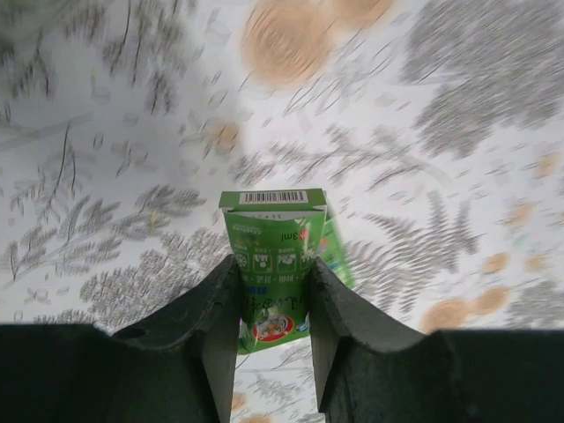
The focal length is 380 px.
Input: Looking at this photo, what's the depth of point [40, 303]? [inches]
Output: The camera is 8.0 in from point [40, 303].
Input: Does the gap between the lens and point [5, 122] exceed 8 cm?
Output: Yes.
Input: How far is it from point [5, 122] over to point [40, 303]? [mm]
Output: roughly 100 mm
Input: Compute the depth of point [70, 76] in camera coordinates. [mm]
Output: Roughly 156 mm from the viewpoint.
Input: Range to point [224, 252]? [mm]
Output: Around 216 mm.
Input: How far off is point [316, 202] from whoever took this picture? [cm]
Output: It's about 12.4 cm away.
